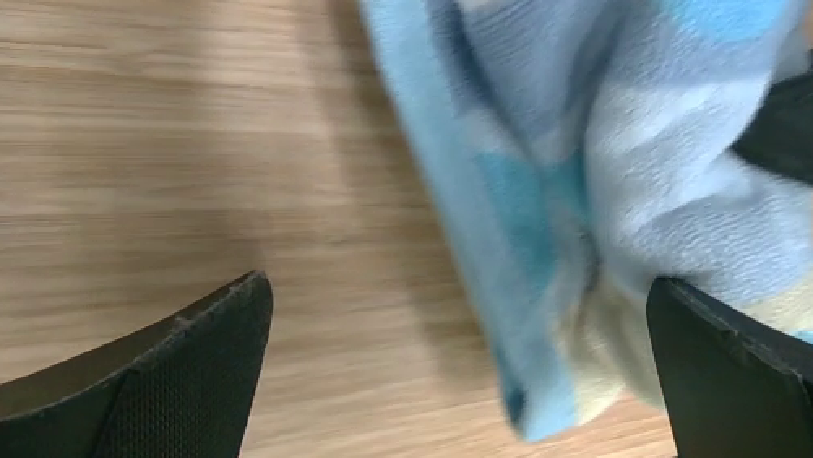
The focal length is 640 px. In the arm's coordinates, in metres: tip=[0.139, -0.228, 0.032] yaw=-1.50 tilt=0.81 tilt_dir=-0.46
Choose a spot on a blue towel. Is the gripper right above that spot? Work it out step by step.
Blue towel: pixel (580, 60)
Spot straight below the gripper: (420, 269)
Error right in the picture: about 0.021 m
Error up in the picture: about 0.053 m
Picture right, in the arm's axes = (cos(yaw), sin(yaw)) = (cos(-1.50), sin(-1.50)) = (0.071, -0.997)
Picture up, in the arm's axes = (-sin(yaw), cos(yaw)) = (0.997, 0.071)
Move = error right * picture right + error up * picture up = 0.021 * (0.071, -0.997) + 0.053 * (0.997, 0.071) = (0.054, -0.017) m
New position = tip + move = (0.139, -0.228) + (0.054, -0.017) = (0.193, -0.245) m
Distance to move = sqrt(0.054^2 + (-0.017)^2) = 0.057 m
Lined up (within 0.02 m)? 0.057 >= 0.02, so no
